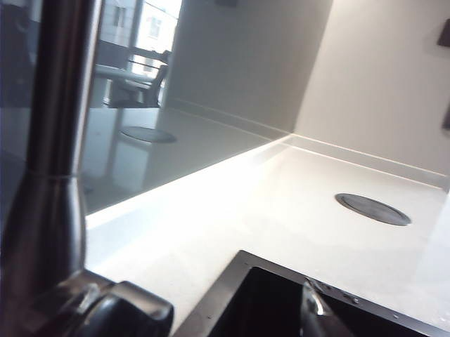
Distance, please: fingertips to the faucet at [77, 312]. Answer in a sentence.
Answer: Measured at the fingertips, my distance to the faucet at [77, 312] is 1.3 in.
